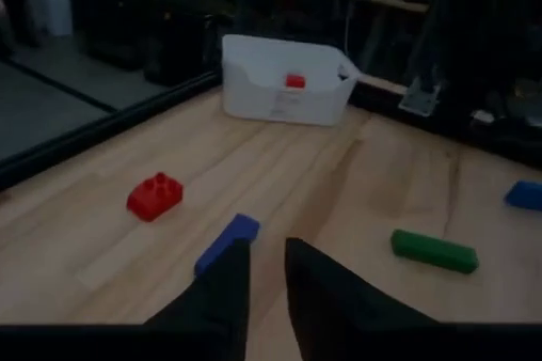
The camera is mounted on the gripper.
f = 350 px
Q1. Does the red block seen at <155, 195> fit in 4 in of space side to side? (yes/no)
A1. yes

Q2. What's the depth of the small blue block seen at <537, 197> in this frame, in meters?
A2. 0.414 m

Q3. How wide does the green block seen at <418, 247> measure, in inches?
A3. 1.0 in

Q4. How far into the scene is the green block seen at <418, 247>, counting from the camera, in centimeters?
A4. 32.6 cm

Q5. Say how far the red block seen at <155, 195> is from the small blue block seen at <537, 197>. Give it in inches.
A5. 17.7 in

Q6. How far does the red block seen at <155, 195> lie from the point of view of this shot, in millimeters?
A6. 331 mm

